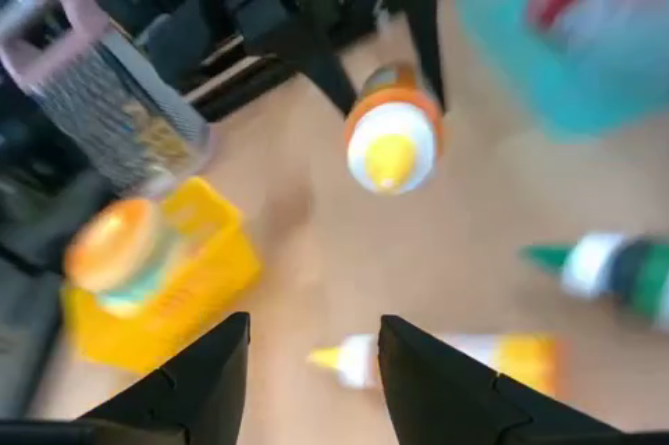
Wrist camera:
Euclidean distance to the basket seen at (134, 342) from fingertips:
9.6 inches
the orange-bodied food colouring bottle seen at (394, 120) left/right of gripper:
right
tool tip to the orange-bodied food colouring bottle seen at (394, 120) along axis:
2.0 inches
